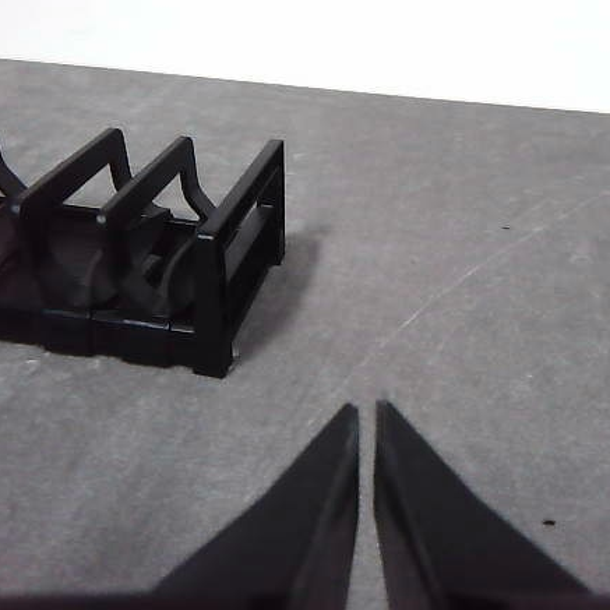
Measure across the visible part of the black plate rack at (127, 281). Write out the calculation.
True size ≈ 12.1 cm
Edges: (79, 353), (99, 135)
Size in pixels = sqrt((99 - 79)^2 + (353 - 135)^2) = 219 px
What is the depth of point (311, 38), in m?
0.676
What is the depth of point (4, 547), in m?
0.224
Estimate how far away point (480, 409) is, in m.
0.298
